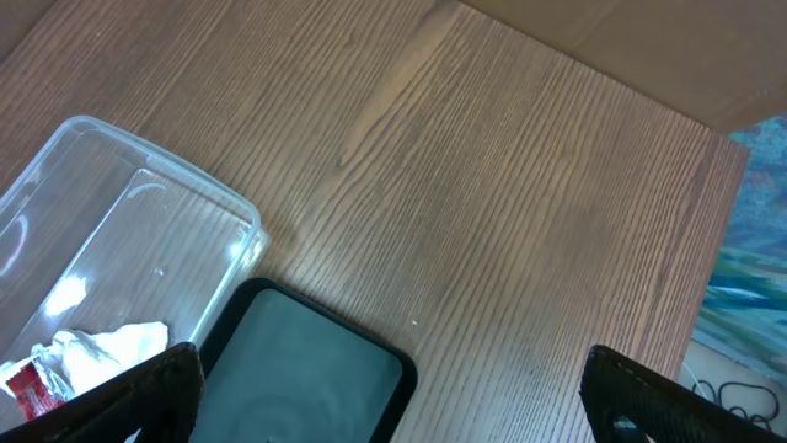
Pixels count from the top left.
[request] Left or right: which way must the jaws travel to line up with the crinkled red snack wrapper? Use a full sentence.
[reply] To center on the crinkled red snack wrapper, the arm must translate left.
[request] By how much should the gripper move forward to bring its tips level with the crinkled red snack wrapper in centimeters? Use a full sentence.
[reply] To be level with the crinkled red snack wrapper, the gripper must still advance 18.5 centimetres.
